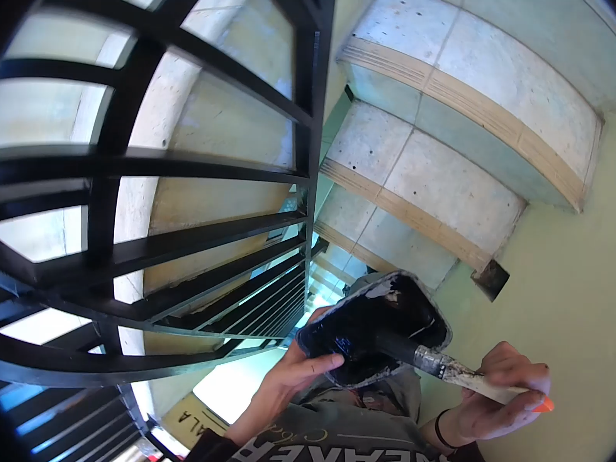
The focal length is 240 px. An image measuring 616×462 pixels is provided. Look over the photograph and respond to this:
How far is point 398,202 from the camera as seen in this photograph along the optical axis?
63.9 cm

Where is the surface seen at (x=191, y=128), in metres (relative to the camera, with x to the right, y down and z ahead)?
(-0.133, -0.115, 0.227)

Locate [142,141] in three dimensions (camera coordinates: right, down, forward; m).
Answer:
(-0.208, -0.110, 0.227)

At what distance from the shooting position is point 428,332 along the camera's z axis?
24.3 centimetres

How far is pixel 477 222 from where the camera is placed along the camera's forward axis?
547mm

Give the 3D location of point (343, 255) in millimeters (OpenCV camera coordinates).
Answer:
(201, 137, 1314)

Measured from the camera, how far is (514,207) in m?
0.493

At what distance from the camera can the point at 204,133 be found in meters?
0.249

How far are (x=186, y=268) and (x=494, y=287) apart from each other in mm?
892

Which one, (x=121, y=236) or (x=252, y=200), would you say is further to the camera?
(x=252, y=200)

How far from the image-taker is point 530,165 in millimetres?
282

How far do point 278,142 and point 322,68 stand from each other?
161 mm

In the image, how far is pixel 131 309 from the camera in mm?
234

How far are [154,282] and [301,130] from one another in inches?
13.61

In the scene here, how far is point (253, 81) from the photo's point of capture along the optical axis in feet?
0.695

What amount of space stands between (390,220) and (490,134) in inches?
24.60

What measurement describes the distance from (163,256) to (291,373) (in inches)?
8.73

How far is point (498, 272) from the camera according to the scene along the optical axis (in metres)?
0.610

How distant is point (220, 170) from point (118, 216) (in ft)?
0.654
